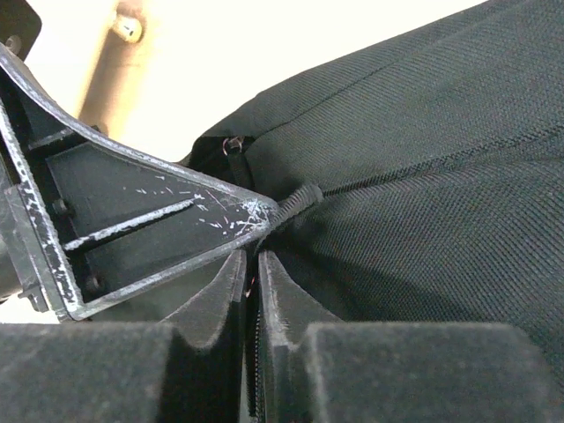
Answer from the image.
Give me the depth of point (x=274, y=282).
Roughly 10.8 centimetres.
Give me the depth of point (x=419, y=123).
Roughly 14.4 centimetres.
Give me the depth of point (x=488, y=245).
Roughly 12.7 centimetres.
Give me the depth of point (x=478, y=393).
Roughly 3.2 centimetres.
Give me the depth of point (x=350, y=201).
Roughly 15.5 centimetres.
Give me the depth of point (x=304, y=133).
Roughly 17.8 centimetres.
